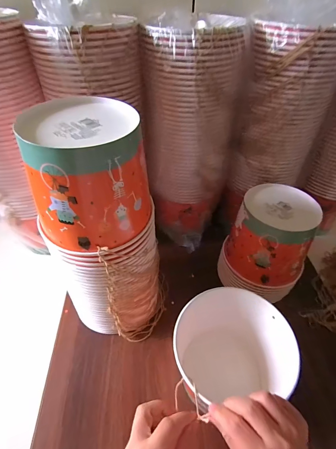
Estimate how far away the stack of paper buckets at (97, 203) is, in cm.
39.2
